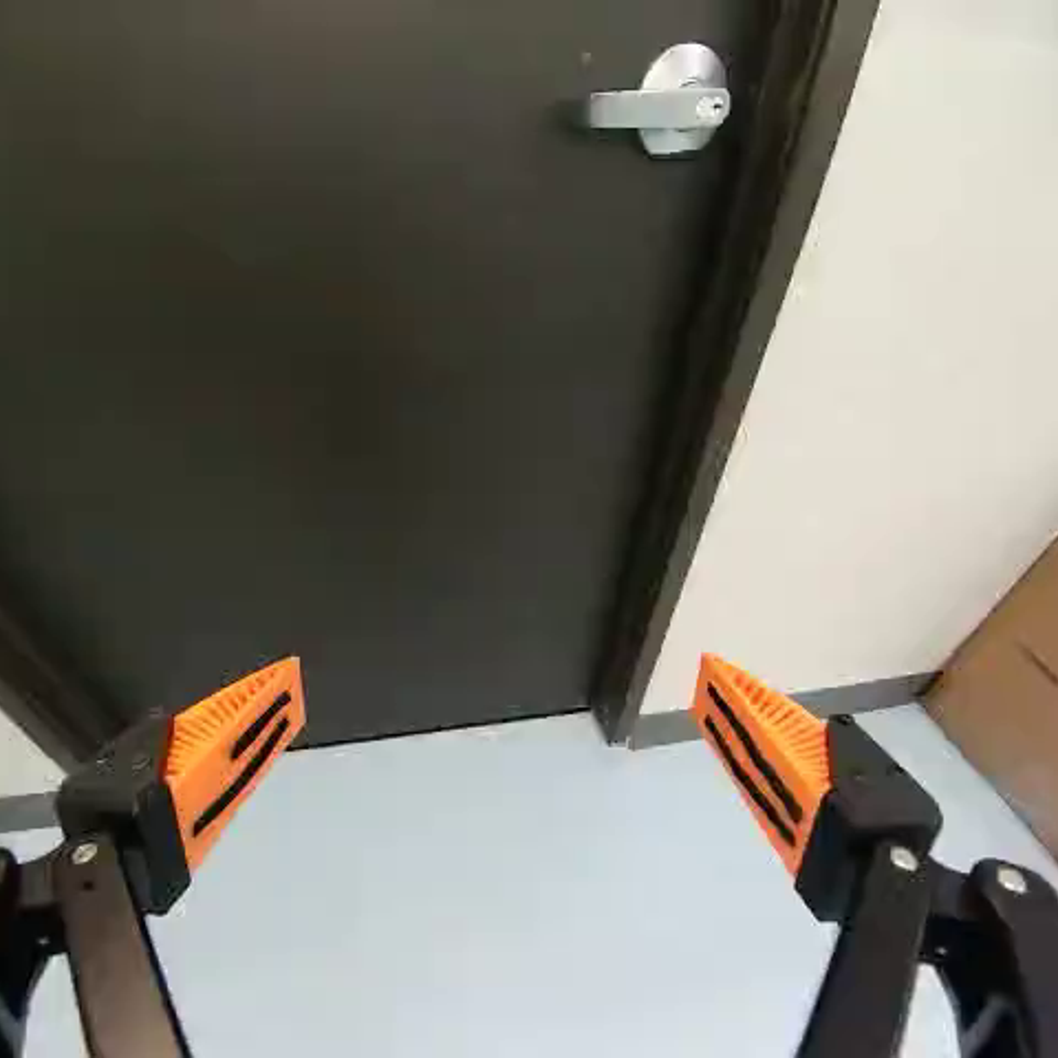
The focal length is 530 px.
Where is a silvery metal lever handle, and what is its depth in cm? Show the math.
Pixel: (679, 100)
Edges: (646, 78), (688, 150)
Size in the image = √((688 - 646)² + (150 - 78)²) = 83 px
Real size ≈ 7.1 cm
Depth = focal length × real size / size in the image = 530 × 7.1 / 83 = 45.3 cm
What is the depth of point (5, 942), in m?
0.099
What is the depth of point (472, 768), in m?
1.093
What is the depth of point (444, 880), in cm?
93.2
